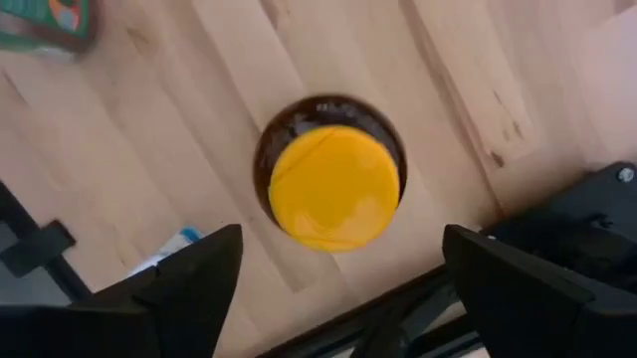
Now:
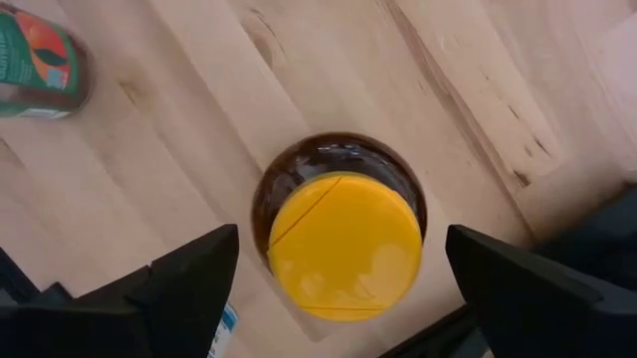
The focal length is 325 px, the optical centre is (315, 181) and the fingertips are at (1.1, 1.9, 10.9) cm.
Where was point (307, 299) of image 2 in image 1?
[300, 231]
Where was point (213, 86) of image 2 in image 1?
[218, 41]
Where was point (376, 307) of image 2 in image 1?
[356, 241]
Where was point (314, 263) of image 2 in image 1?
[307, 199]
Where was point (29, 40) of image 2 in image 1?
out of view
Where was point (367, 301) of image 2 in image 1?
[349, 236]
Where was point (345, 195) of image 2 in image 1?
[338, 145]
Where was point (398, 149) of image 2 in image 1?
[389, 117]
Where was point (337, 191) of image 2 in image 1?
[331, 140]
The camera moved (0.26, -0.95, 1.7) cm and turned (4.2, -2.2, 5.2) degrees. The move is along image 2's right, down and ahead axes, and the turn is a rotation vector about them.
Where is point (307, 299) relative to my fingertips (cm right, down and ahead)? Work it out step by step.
Same point in image 1: (300, 231)
Lens distortion: small
Corrected for the turn = (300, 231) rotated by (-4.2, 2.2, -5.2) degrees = (318, 256)
Disparity in y = 256 - 299 = -43 px
Pixels from centre = 256 - 181 = 75 px
Depth = (focal length * move down - pixels from centre * move ahead) / disparity = (325 * (-0.95) - 75 * 1.7) / (-43) = (-308.75 - 127.5) / (-43) = -436.25 / (-43) = 10.1 cm
Right of the camera = (x - centre x) * depth / focal length = (307 - 315) * 10.1 / 325 = -0.2 cm
Down from the camera = (y - centre y) * depth / focal length = (299 - 181) * 10.1 / 325 = 3.7 cm
From the fingertips = (right, down, depth) - fingertips = (-0.2, 3.7, 10.1) - (1.1, 1.9, 10.9) = (-1.3, 1.8, -0.8) cm
Between the fingers? maybe
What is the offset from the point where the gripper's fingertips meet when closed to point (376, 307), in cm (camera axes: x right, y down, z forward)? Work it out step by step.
Same point in image 1: (356, 241)
Lens distortion: small
Corrected for the turn = (356, 241) rotated by (-4.2, 2.2, -5.2) degrees = (376, 262)
Disparity in y = 262 - 307 = -45 px
Pixels from centre = 262 - 181 = 81 px
Depth = (focal length * move down - pixels from centre * move ahead) / disparity = (325 * (-0.95) - 81 * 1.7) / (-45) = (-308.75 - 137.7) / (-45) = -446.45 / (-45) = 9.9 cm
Right of the camera = (x - centre x) * depth / focal length = (376 - 315) * 9.9 / 325 = 1.9 cm
Down from the camera = (y - centre y) * depth / focal length = (307 - 181) * 9.9 / 325 = 3.8 cm
From the fingertips = (right, down, depth) - fingertips = (1.9, 3.8, 9.9) - (1.1, 1.9, 10.9) = (0.8, 1.9, -1.0) cm
Between the fingers? maybe
